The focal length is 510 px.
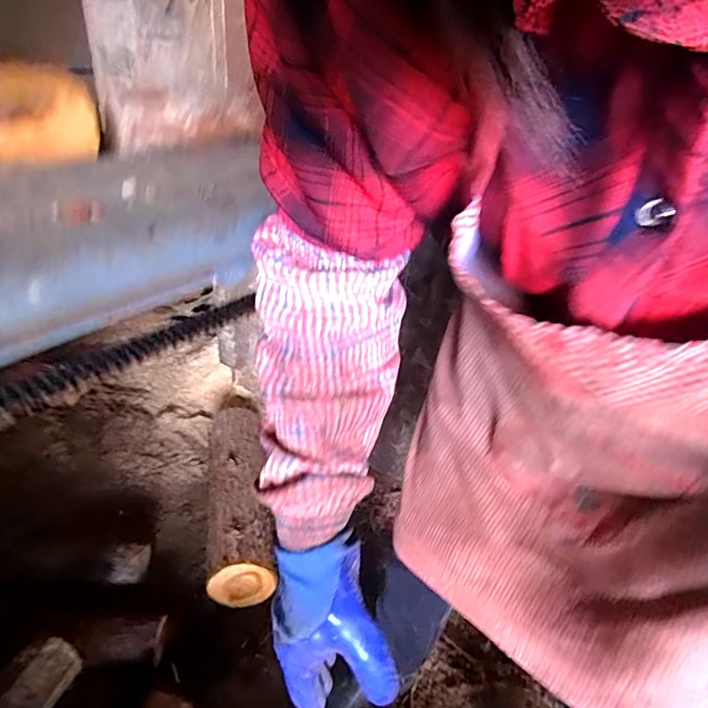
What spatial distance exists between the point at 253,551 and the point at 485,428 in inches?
26.05

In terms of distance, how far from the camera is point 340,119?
9.64 inches

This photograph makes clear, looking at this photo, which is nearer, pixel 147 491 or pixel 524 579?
pixel 524 579

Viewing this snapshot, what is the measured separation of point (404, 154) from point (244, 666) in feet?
3.418

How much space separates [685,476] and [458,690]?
0.759 metres

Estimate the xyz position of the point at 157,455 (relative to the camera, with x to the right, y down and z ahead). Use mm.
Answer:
(-563, 290, 1461)

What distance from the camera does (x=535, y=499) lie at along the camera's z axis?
55.9 centimetres

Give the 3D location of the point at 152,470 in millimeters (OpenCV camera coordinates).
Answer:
(-560, 325, 1415)

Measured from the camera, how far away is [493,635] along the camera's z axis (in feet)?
2.043

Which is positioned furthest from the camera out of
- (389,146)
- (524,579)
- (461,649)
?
(461,649)

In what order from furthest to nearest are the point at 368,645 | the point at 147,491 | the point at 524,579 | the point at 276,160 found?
the point at 147,491
the point at 524,579
the point at 368,645
the point at 276,160

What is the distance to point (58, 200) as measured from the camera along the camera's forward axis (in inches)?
15.11

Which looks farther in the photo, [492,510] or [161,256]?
[492,510]

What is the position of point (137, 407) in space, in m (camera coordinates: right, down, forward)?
(-0.684, 0.169, 1.608)

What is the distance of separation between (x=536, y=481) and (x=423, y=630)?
37.5cm

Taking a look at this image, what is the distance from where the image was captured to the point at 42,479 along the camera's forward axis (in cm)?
136.4

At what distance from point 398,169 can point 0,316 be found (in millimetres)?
246

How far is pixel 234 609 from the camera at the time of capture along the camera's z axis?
1.083 meters

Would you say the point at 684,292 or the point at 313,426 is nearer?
the point at 684,292

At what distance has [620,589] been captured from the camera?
49.1 centimetres

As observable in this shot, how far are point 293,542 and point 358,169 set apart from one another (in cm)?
26.5

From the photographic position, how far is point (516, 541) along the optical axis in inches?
21.35

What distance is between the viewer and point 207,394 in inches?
65.20
